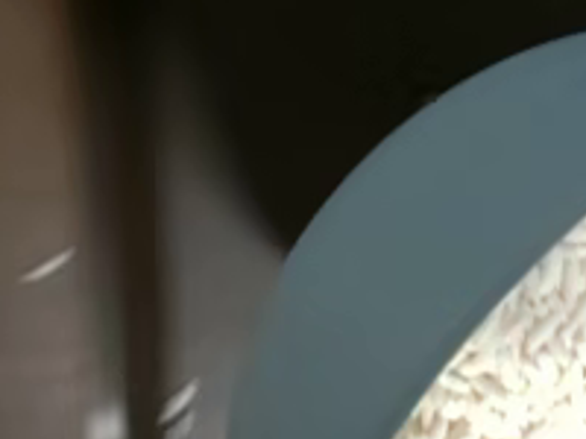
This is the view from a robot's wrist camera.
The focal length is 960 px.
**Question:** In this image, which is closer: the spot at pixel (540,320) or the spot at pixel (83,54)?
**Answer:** spot at pixel (540,320)

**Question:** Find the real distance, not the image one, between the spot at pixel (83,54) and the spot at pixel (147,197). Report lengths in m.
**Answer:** 0.031

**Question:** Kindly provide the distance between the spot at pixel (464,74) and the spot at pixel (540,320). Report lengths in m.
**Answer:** 0.088

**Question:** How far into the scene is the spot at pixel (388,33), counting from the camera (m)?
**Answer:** 0.188

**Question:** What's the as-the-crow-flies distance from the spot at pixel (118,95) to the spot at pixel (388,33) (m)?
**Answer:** 0.054

